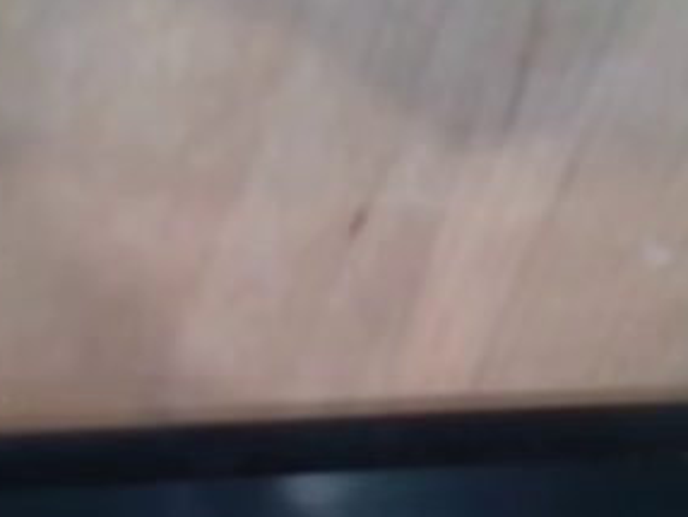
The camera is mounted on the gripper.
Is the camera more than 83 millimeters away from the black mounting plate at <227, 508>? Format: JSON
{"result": true}
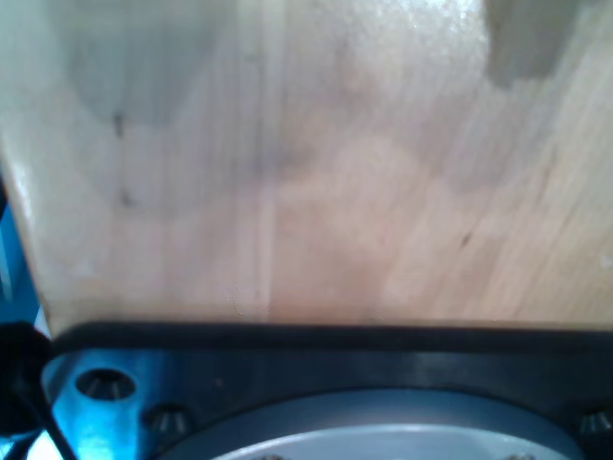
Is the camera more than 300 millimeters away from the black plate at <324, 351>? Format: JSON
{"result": false}
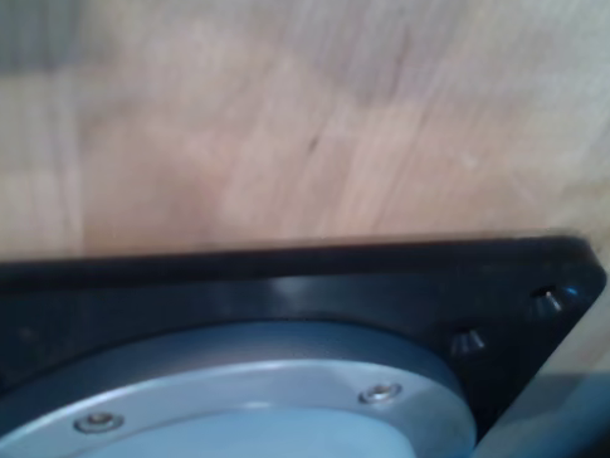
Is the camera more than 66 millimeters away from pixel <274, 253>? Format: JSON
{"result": true}
